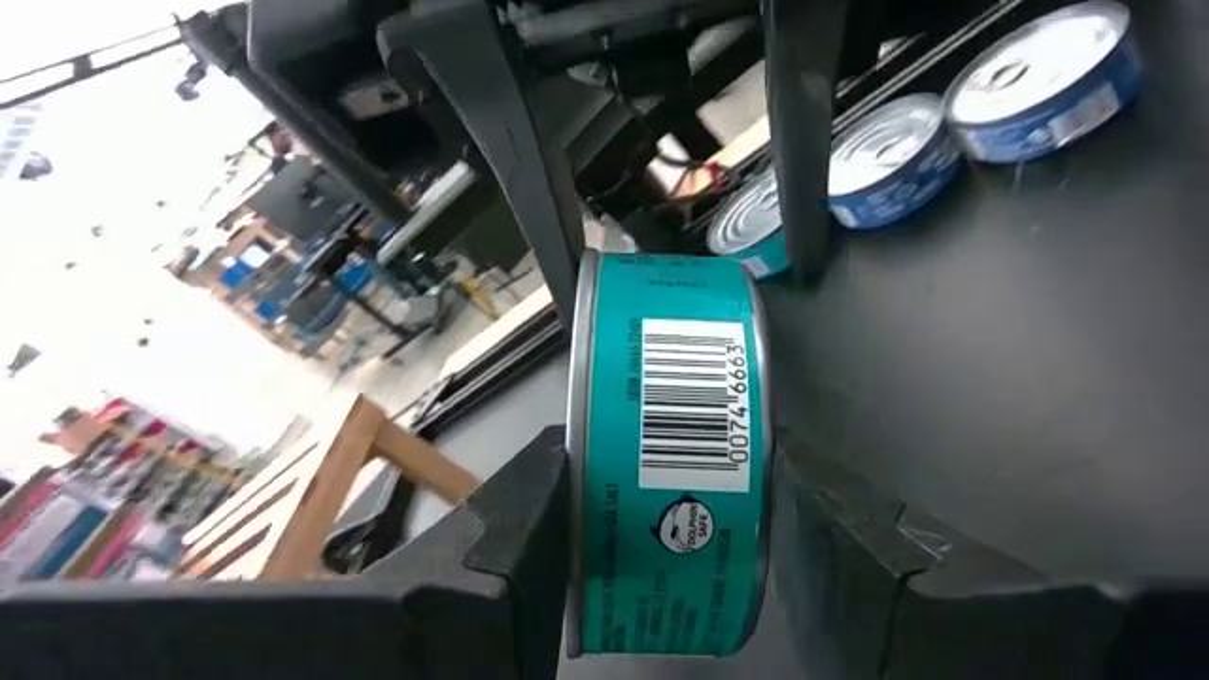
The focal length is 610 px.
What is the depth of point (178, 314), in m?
4.532
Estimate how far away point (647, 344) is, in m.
0.095
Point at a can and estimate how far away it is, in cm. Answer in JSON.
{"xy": [669, 425], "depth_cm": 9.1}
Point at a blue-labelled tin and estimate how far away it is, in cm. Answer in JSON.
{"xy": [896, 153], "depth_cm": 36.9}
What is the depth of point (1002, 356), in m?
0.268
